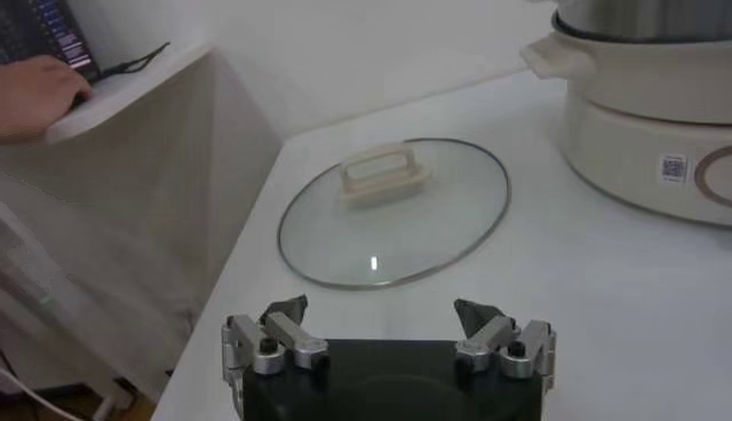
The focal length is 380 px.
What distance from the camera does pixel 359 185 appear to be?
0.435 metres

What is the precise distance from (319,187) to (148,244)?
0.642m

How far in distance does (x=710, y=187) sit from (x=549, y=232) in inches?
4.54

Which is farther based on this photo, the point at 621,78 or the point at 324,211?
the point at 324,211

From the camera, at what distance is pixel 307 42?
2.089 ft

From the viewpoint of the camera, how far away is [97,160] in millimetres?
795

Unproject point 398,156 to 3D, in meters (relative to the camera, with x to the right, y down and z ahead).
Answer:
(0.036, -0.064, 0.434)

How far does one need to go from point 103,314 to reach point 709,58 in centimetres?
127.8

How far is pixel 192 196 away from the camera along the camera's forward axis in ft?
2.752

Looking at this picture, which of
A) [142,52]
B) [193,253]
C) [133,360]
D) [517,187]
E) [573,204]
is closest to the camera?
[573,204]

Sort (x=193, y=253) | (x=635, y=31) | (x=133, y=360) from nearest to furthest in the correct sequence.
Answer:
(x=635, y=31) → (x=193, y=253) → (x=133, y=360)

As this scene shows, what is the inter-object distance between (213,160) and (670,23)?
0.753m

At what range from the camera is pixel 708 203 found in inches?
10.85

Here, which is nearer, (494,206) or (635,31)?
(635,31)

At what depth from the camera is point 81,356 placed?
1246 mm

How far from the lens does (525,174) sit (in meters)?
0.418

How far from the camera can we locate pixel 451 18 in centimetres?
60.2

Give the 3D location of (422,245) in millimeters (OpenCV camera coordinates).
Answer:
(54, 33, 371)

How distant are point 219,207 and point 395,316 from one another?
65.7 centimetres

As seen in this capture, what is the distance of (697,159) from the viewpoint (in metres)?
0.264

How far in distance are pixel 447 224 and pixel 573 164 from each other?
0.471 feet

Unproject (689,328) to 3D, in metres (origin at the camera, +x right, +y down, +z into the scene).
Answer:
(0.207, 0.075, 0.239)

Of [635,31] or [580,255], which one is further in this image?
[580,255]
